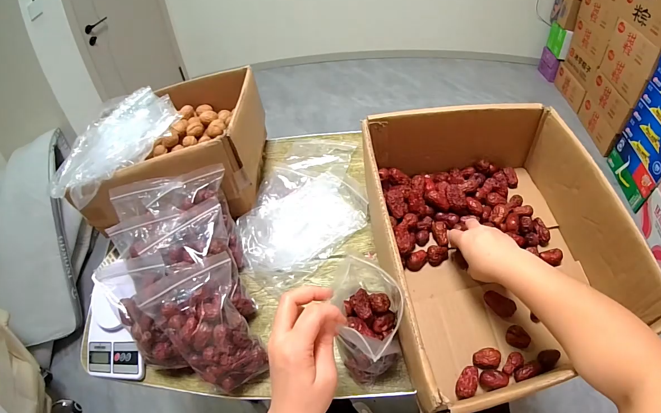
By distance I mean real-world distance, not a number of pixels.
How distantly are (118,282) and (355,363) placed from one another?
1.224 feet

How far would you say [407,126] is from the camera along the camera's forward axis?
1.746 ft

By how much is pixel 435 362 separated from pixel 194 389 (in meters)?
0.374

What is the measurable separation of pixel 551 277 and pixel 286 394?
29.2 cm

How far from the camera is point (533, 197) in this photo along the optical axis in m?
0.564

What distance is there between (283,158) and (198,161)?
0.251 metres

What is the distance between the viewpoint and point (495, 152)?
0.589 m

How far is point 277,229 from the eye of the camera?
600 mm

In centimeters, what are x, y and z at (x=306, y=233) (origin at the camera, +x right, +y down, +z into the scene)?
(-4.2, 4.5, 58.6)

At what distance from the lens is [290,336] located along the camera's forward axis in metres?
0.273

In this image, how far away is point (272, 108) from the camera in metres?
2.269

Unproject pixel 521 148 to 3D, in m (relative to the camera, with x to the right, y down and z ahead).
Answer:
(0.353, -0.120, 0.578)

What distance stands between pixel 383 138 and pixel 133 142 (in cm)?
45.9

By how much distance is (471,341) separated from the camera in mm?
421

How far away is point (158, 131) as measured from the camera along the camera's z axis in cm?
59.6

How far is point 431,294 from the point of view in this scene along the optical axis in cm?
47.6

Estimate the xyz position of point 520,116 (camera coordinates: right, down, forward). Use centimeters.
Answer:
(32.0, -16.8, 52.4)

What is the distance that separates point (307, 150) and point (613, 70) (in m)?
1.882
